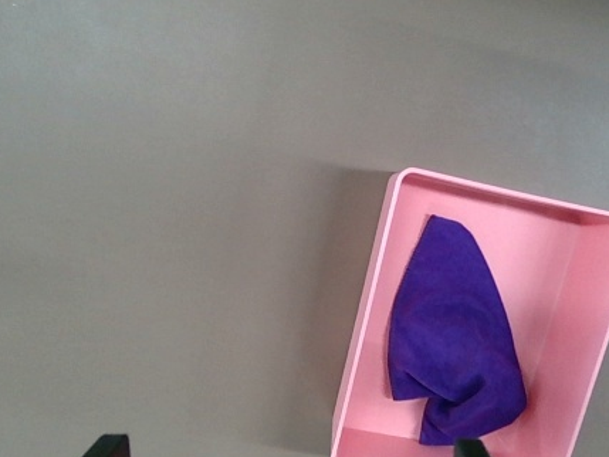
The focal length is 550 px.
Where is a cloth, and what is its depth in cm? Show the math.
Location: (452, 355)
Edge pixels: (387, 343), (506, 314)
Apparent size = √((506 − 387)² + (343 − 314)²) = 122 px
True size ≈ 13.4 cm
Distance from the camera = focal length × true size / apparent size = 550 × 13.4 / 122 = 60.4 cm
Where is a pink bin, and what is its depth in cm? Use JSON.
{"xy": [560, 259], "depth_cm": 61.5}
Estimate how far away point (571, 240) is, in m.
0.61
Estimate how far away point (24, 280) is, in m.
0.59
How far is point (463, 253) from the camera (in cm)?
59.6
